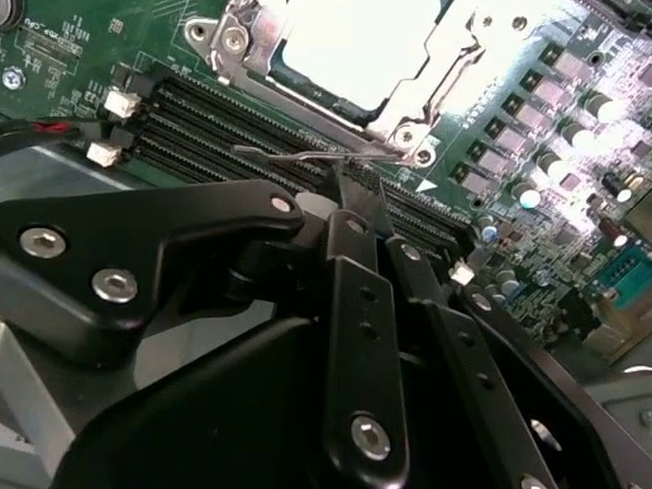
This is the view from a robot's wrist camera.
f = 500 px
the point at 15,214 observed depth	2.9 inches.
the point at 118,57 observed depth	6.7 inches.
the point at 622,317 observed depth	8.8 inches.
